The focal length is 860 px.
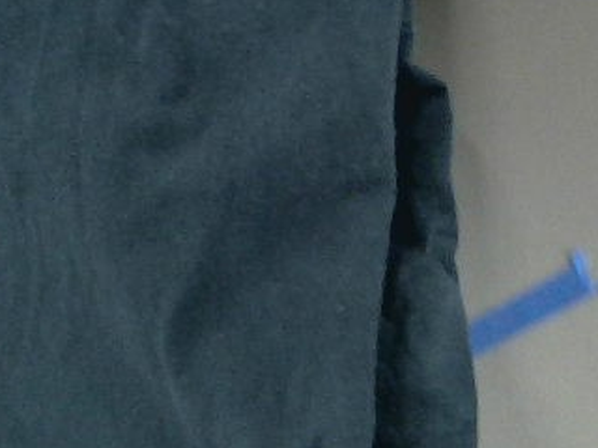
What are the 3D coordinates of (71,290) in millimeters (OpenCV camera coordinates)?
(-61, 18, 232)

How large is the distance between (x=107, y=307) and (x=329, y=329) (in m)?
0.065

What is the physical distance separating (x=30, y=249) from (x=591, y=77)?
0.151m

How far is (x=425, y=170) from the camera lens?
0.200 meters

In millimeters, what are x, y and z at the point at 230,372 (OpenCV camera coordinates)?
(-17, 36, 209)

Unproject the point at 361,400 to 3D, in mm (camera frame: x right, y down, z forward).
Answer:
(14, 39, 191)

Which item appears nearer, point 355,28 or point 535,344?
point 355,28

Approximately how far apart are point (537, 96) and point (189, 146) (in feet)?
0.279

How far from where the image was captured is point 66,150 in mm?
222

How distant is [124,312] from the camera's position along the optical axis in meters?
0.224

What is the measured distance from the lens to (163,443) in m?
0.226

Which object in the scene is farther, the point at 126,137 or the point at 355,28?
the point at 126,137

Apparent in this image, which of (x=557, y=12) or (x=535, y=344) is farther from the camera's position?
(x=535, y=344)

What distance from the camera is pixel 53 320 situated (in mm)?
237

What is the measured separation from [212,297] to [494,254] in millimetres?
74

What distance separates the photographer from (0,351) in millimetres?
246

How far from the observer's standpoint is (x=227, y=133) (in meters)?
0.205

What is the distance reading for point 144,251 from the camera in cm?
21.7

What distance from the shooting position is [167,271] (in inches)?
8.45

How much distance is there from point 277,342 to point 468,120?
7.2cm

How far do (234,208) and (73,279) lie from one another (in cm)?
5.4
